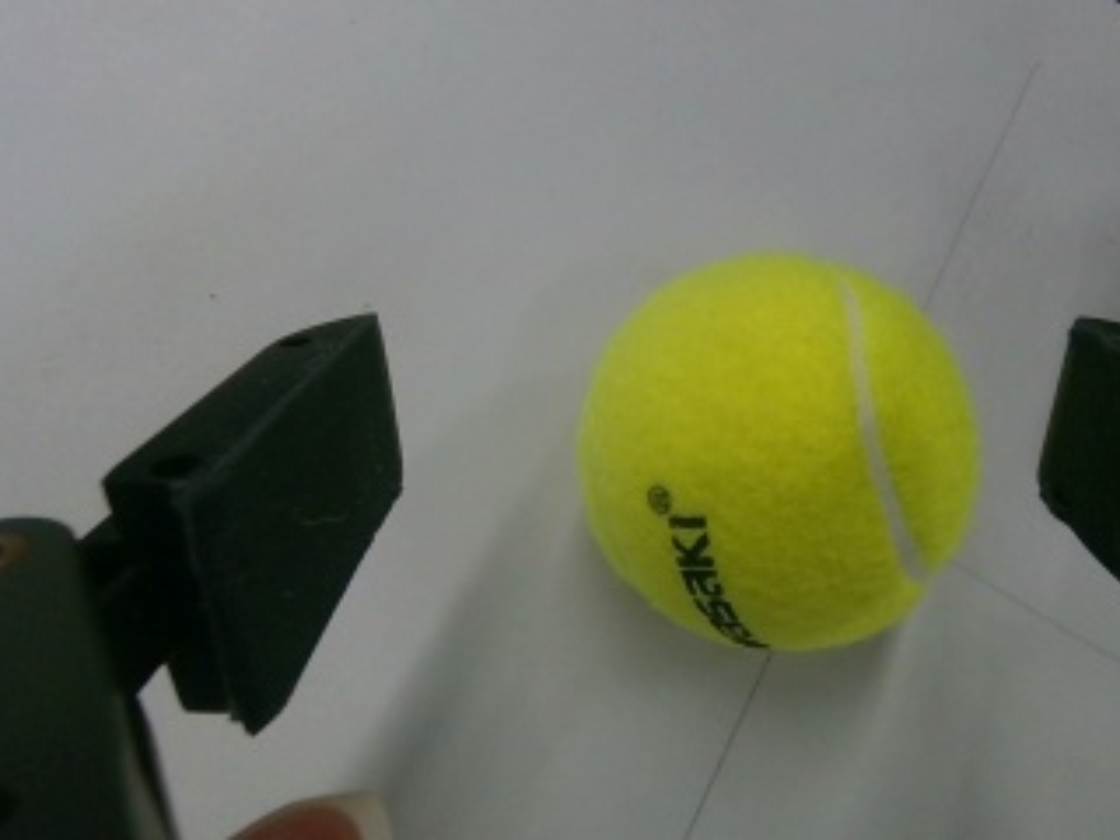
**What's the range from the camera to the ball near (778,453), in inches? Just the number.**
3.9

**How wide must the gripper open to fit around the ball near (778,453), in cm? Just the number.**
6.0

